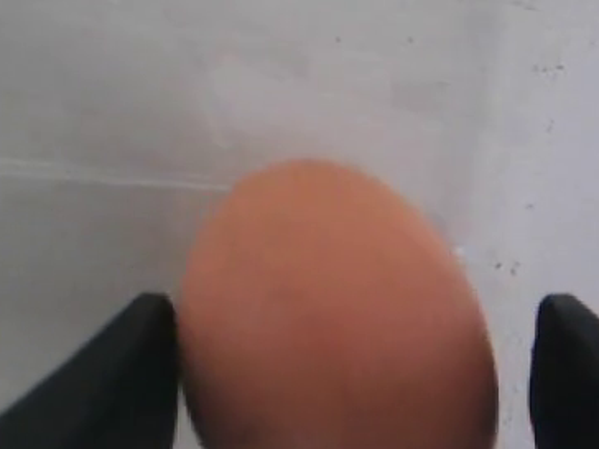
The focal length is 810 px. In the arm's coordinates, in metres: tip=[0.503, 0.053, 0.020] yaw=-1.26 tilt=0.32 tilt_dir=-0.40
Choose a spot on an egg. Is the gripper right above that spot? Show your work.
Egg: at (339, 361)
Going straight down, the gripper lands at: (364, 350)
Error right in the image ~ -0.008 m
Error up in the image ~ 0.008 m
Image right, in the arm's axes = (cos(yaw), sin(yaw)) = (cos(-1.26), sin(-1.26)) = (0.306, -0.952)
Image up, in the arm's axes = (-sin(yaw), cos(yaw)) = (0.952, 0.306)
Move = error right * image right + error up * image up = -0.008 * (0.306, -0.952) + 0.008 * (0.952, 0.306) = (0.005, 0.010) m
New position = tip + move = (0.503, 0.053) + (0.005, 0.010) = (0.508, 0.063) m
Distance to move = sqrt(0.005**2 + 0.010**2) = 0.011 m
Lined up (within 0.02 m)? 0.011 < 0.02, so yes
